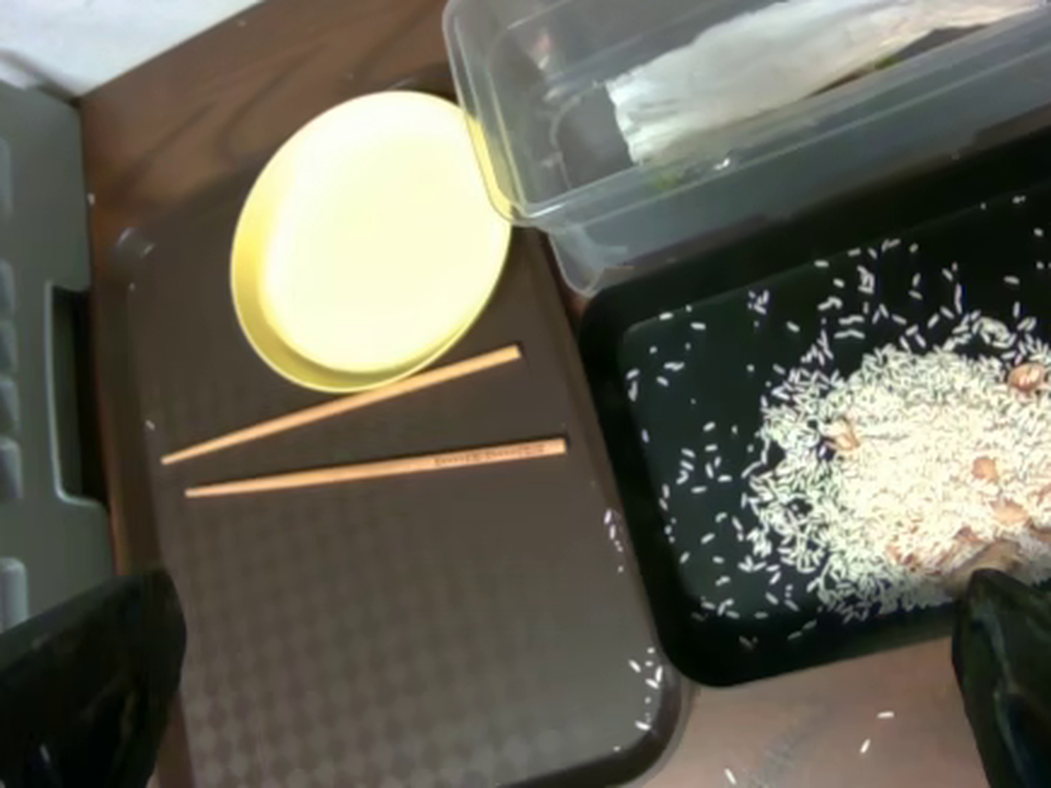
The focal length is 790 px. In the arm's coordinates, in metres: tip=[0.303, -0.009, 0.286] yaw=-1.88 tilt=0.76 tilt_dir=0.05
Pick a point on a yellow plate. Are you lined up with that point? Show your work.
Yellow plate: pixel (368, 242)
Where the gripper would land if lowered vertically: (763, 590)
Offset right in the image ≈ -0.222 m
Offset up in the image ≈ 0.201 m
Image right, in the arm's axes = (cos(yaw), sin(yaw)) = (cos(-1.88), sin(-1.88)) = (-0.304, -0.953)
Image up, in the arm's axes = (-sin(yaw), cos(yaw)) = (0.953, -0.304)
Move = offset right × image right + offset up × image up = -0.222 × (-0.304, -0.953) + 0.201 × (0.953, -0.304) = (0.259, 0.150) m
Goal = tip + move = (0.303, -0.009) + (0.259, 0.150) = (0.562, 0.141) m
Distance to move = √(0.259² + 0.150²) = 0.299 m
Lined up (within 0.02 m)? 0.299 ≥ 0.02, so no
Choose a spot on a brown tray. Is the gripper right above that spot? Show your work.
Brown tray: pixel (416, 617)
Where the gripper would land if lowered vertically: (763, 590)
Offset right in the image ≈ -0.179 m
Offset up in the image ≈ -0.015 m
Image right, in the arm's axes = (cos(yaw), sin(yaw)) = (cos(-1.88), sin(-1.88)) = (-0.304, -0.953)
Image up, in the arm's axes = (-sin(yaw), cos(yaw)) = (0.953, -0.304)
Move = offset right × image right + offset up × image up = -0.179 × (-0.304, -0.953) + (-0.015) × (0.953, -0.304) = (0.040, 0.175) m
Goal = tip + move = (0.303, -0.009) + (0.040, 0.175) = (0.343, 0.166) m
Distance to move = √(0.040² + 0.175²) = 0.180 m
Lined up (within 0.02 m)? 0.180 ≥ 0.02, so no
